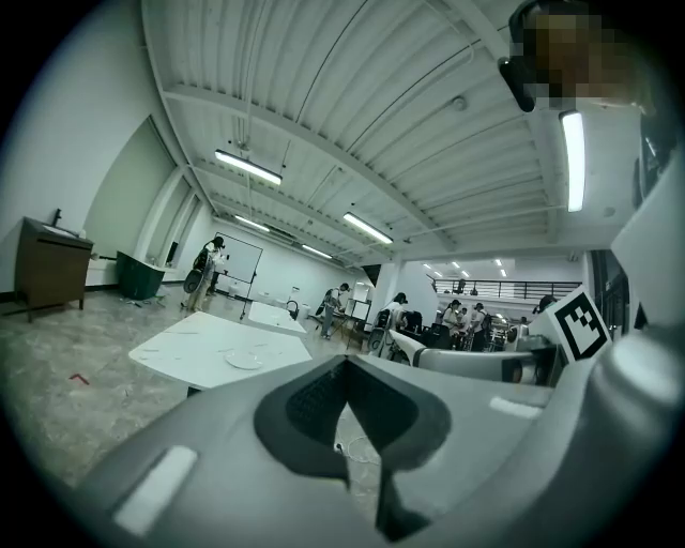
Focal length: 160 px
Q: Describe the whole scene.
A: A gripper with dark finger pads fills the bottom of a wide fisheye view, with a white table holding a plate just beyond it. The room has a stone-patterned floor, a ribbed white ceiling with long lights, and a dark brown cabinet on the left. Several people stand around further back, and a black-and-white square marker is visible on the right.
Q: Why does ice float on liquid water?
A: Ice floats because it is less dense than liquid water.
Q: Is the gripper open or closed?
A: The gripper looks mostly closed, with its finger pads meeting at the tips.
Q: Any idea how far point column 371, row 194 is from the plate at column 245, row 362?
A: 2.74 m
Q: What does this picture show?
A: It is a fisheye view from a gripper in a large indoor workspace, with white tables and several people working in the background.
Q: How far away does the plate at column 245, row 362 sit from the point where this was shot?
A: 0.53 m
